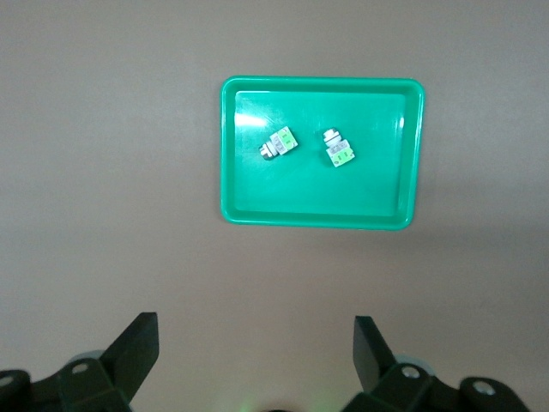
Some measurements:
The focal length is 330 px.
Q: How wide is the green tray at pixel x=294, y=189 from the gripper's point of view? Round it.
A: 34 cm
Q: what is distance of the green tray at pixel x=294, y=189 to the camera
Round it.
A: 60 cm
